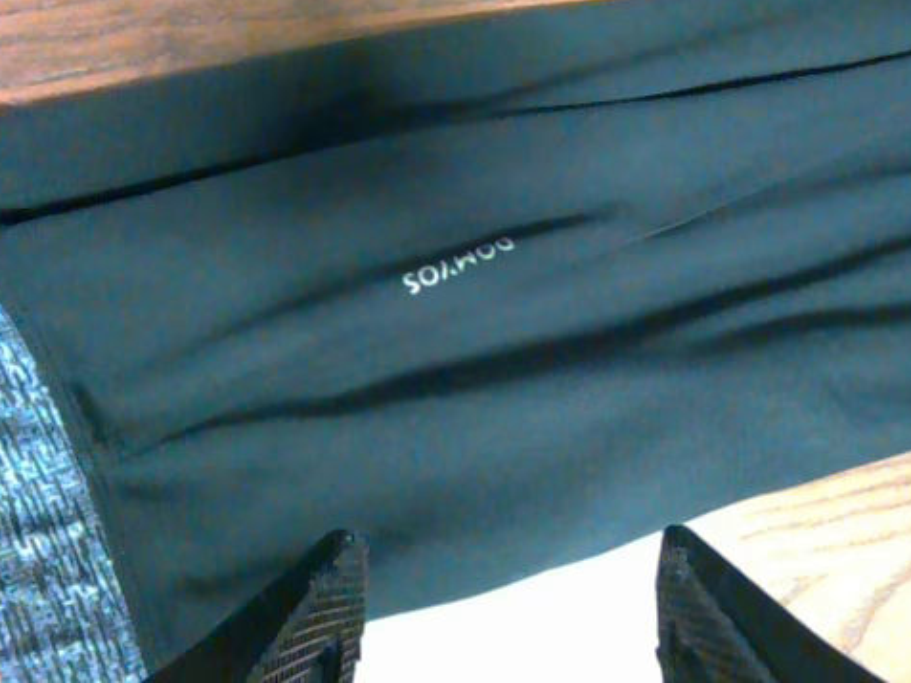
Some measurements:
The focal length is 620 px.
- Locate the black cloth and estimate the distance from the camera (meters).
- (511, 322), 0.222 meters
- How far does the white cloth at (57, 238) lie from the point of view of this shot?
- I don't see a white cloth.
